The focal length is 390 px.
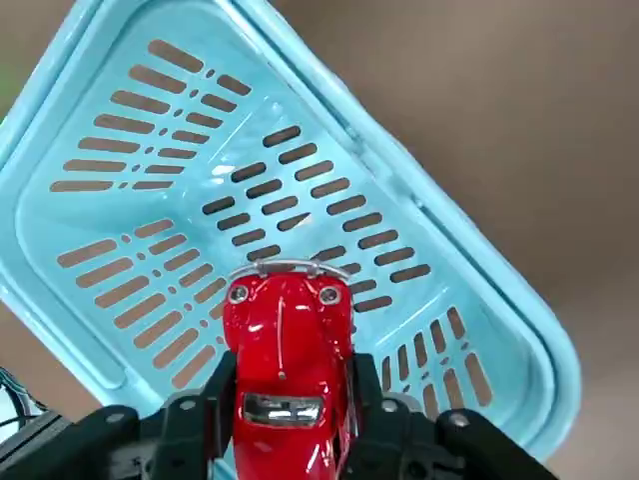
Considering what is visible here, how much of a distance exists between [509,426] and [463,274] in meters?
0.089

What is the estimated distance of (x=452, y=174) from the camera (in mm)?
335

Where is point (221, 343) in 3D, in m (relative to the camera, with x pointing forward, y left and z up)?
(0.316, 0.082, -0.080)

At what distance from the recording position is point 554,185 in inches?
12.62

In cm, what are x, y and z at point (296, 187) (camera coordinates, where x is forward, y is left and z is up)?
(36.3, 2.3, 5.4)

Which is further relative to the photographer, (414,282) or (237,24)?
(414,282)

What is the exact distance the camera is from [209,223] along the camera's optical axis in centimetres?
38.7

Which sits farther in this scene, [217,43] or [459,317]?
[459,317]

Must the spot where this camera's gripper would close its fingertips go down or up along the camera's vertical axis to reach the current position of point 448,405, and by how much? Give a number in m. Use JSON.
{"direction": "down", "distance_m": 0.052}

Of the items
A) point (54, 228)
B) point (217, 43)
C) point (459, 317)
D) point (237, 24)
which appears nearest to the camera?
point (237, 24)

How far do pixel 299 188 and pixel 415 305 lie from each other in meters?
0.155

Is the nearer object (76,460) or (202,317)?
(76,460)

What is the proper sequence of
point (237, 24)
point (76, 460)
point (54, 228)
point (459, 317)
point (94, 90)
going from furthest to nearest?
point (459, 317), point (54, 228), point (94, 90), point (237, 24), point (76, 460)

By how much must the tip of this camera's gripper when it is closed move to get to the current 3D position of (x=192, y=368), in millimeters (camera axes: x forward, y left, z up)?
(124, 85, -38)

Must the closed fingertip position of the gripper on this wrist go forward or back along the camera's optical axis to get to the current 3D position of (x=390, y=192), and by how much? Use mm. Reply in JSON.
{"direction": "forward", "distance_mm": 24}

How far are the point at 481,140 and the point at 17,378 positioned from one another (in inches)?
24.22

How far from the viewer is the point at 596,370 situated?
0.347m

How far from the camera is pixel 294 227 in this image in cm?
37.2

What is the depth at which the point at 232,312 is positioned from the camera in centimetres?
13.6

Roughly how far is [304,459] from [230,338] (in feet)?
0.152

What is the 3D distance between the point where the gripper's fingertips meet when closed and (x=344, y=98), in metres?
0.116

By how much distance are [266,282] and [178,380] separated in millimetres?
171

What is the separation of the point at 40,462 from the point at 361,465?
7.1 cm

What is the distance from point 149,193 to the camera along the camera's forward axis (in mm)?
344

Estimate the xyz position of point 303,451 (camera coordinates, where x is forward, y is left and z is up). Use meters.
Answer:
(0.122, 0.006, -0.065)

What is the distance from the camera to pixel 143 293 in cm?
29.4

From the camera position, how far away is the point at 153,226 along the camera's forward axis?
35.0 cm
